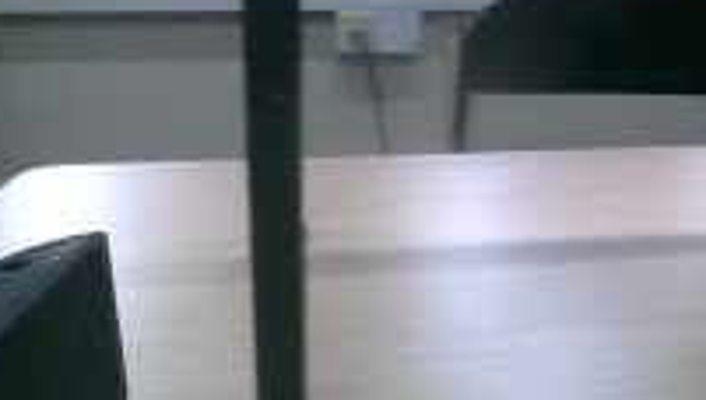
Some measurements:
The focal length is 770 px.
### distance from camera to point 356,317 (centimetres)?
31.6 centimetres

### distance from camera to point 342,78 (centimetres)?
157.0 centimetres

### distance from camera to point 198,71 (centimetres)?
153.6 centimetres

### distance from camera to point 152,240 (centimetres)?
41.9 centimetres

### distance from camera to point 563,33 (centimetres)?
98.5 centimetres

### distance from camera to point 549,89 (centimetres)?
102.7 centimetres

